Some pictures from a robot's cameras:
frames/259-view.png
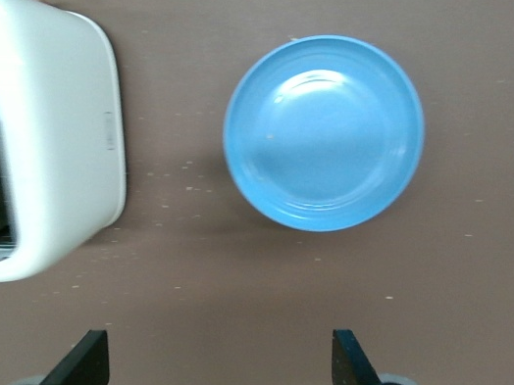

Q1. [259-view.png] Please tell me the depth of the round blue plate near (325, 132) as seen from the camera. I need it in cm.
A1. About 40.2 cm.

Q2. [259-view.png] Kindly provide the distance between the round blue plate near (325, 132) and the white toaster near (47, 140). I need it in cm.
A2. About 26.1 cm.

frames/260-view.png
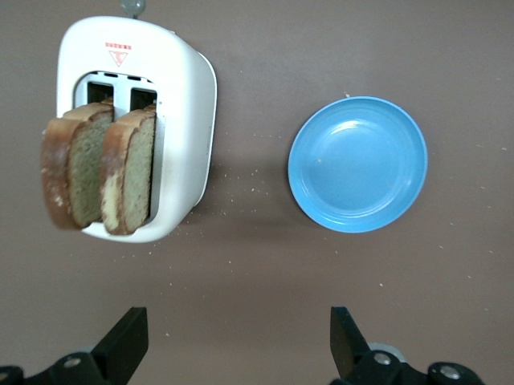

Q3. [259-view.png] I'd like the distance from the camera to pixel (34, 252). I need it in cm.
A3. About 28.5 cm.

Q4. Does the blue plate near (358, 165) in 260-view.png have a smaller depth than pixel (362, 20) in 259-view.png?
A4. No.

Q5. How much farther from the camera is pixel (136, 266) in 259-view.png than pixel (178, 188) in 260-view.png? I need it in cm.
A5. 13.7 cm.

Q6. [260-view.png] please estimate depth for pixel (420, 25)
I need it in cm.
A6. About 42.0 cm.

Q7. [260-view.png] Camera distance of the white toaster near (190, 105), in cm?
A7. About 30.5 cm.

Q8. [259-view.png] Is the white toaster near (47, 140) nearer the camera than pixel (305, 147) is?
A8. Yes.

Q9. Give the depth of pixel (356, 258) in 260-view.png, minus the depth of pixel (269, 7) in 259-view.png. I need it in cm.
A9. 12.8 cm.

